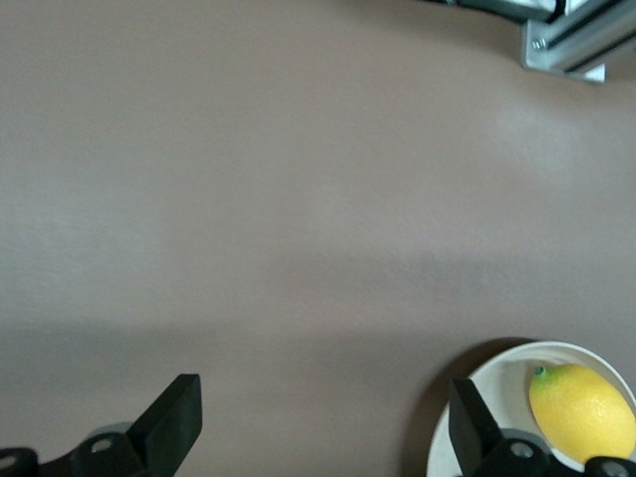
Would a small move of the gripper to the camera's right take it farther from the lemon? no
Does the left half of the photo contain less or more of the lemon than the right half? less
